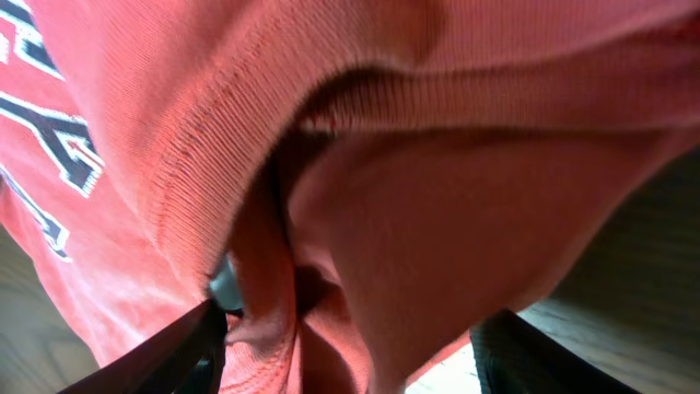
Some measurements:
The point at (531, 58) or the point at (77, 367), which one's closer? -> The point at (531, 58).
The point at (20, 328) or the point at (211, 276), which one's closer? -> The point at (211, 276).
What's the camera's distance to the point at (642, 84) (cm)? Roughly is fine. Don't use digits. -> Seven centimetres.
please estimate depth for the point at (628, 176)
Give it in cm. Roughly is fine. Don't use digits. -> Eight centimetres.
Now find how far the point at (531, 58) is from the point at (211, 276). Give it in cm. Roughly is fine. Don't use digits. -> Eight centimetres.
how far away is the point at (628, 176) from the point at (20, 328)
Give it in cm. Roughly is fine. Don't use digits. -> Thirty-nine centimetres.
